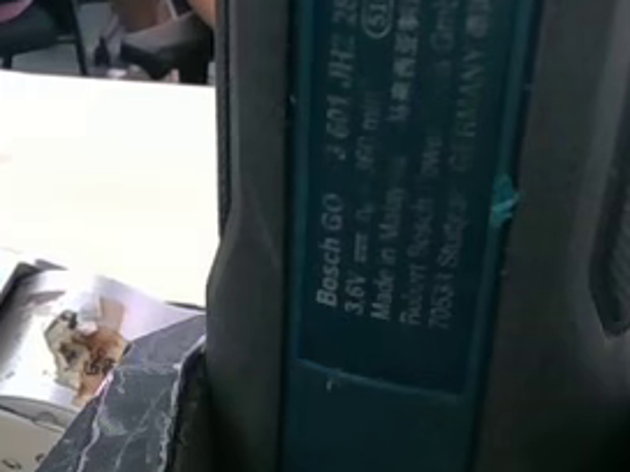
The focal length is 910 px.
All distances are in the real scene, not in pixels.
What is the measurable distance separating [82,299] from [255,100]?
0.193m

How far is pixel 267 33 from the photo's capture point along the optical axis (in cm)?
6.1

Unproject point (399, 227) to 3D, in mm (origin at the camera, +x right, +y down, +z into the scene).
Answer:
(6, -1, 61)

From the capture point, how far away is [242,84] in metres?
0.063

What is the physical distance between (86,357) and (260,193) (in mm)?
185

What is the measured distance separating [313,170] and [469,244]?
1.2cm

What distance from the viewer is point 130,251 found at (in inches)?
18.24

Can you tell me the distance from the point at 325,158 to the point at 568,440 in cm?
3.0

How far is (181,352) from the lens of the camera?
0.083 m

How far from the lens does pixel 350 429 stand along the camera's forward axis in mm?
69

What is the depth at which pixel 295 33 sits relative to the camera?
6.0 cm

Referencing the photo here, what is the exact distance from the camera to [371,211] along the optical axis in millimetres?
62

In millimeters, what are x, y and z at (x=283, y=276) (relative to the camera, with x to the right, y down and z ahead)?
(-2, 3, 66)

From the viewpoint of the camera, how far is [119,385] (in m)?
0.078

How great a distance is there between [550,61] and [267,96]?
1.9 centimetres

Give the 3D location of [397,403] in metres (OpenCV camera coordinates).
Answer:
(0.006, 0.012, 0.067)

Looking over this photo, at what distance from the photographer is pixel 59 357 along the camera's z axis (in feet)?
0.775

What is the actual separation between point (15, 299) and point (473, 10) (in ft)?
0.685
